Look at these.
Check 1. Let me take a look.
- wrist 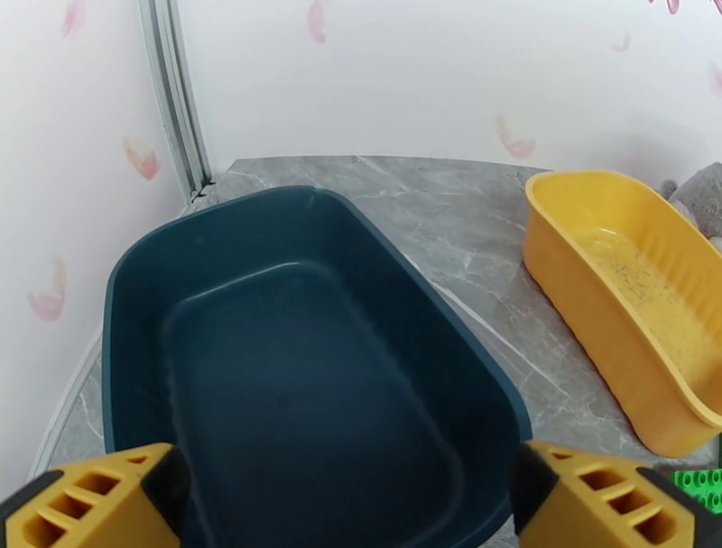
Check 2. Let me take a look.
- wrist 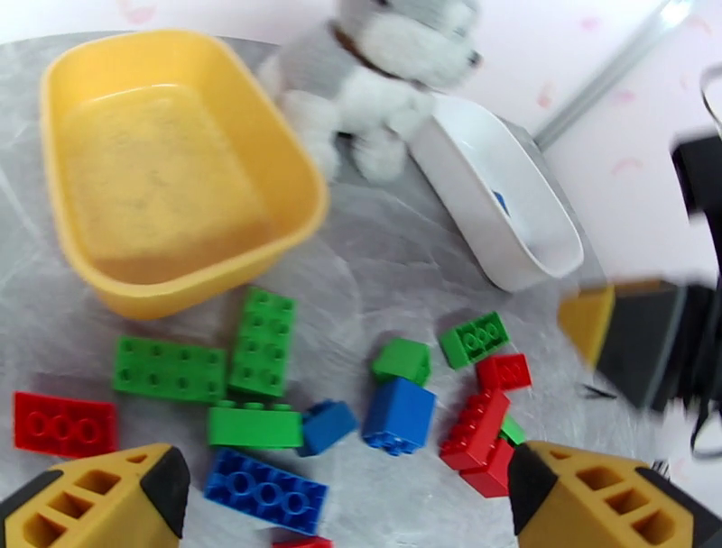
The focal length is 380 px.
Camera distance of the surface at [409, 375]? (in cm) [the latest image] 24 centimetres
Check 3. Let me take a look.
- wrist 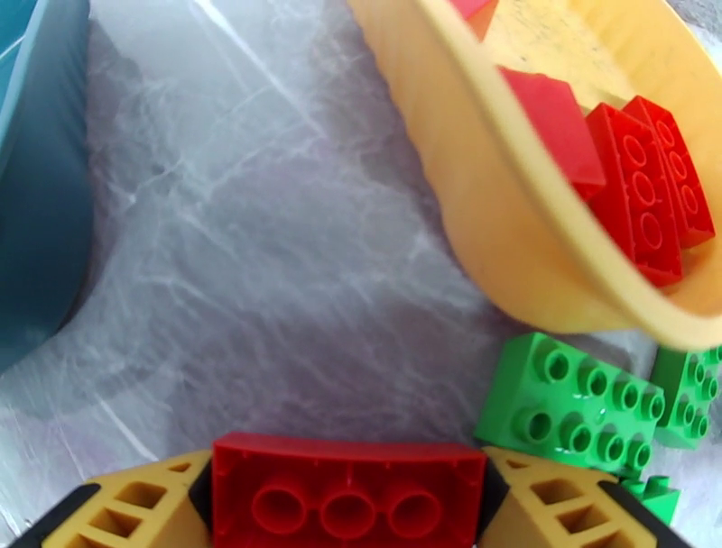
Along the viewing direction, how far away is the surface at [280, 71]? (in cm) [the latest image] 13 centimetres
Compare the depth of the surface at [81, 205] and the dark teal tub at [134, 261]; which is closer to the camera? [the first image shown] The dark teal tub at [134, 261]
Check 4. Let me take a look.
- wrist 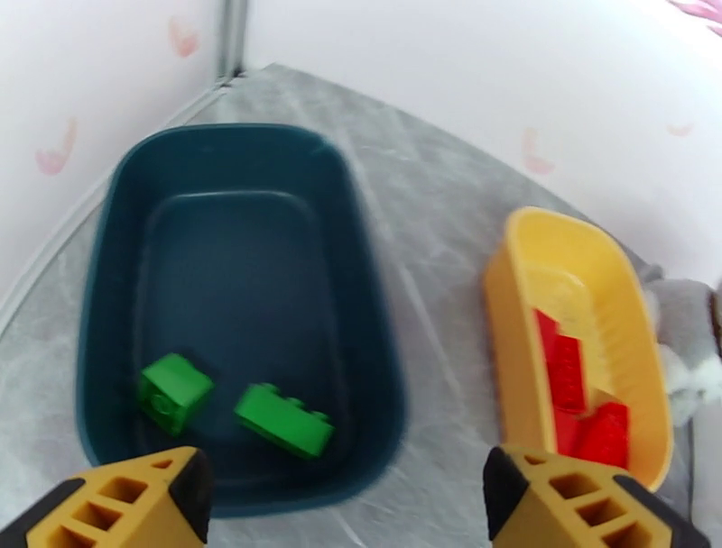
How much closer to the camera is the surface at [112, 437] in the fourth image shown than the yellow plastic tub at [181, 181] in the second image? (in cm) 10 centimetres
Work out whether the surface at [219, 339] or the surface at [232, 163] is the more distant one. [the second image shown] The surface at [232, 163]
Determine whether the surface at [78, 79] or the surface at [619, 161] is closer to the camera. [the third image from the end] The surface at [78, 79]
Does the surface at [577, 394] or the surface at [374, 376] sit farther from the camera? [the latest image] The surface at [577, 394]
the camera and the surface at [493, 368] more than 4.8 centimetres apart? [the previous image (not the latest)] Yes
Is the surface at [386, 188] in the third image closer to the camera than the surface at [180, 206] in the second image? Yes
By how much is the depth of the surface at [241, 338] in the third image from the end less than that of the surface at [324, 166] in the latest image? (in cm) 6 centimetres
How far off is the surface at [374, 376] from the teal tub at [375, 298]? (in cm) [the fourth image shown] 4 centimetres
